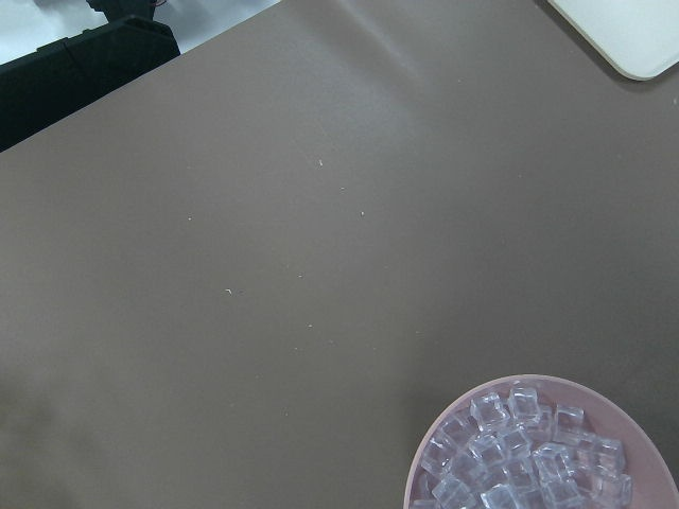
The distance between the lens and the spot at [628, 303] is 491 mm.
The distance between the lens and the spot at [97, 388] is 439 mm.
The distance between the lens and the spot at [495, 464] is 388 mm.
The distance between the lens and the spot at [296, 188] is 512 mm.
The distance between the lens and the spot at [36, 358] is 445 mm.
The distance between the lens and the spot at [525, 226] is 512 mm.
